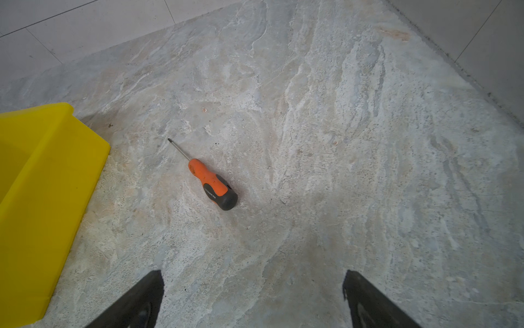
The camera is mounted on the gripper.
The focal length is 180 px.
Compute the offset of the thin metal shaft from the fingertips (where they meet when closed) in the camera frame, x forward, y left, z up, in mm.
159, 112, 91
